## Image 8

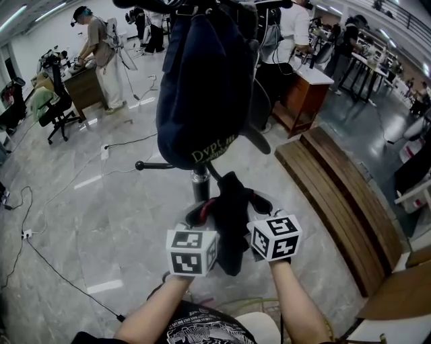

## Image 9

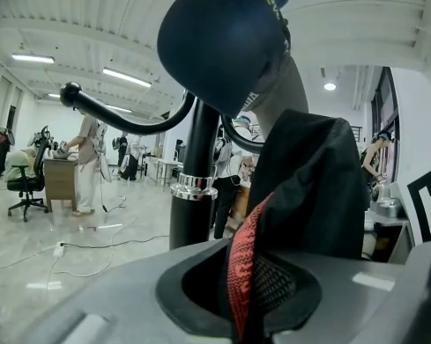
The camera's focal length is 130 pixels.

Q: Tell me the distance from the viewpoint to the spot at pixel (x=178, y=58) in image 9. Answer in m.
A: 0.081
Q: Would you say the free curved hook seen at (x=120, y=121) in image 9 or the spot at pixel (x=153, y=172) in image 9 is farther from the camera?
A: spot at pixel (x=153, y=172) in image 9
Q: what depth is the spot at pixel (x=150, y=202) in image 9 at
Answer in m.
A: 2.567
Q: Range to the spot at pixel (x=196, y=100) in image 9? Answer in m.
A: 0.135
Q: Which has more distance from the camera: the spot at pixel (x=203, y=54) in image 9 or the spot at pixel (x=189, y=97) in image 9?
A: spot at pixel (x=189, y=97) in image 9
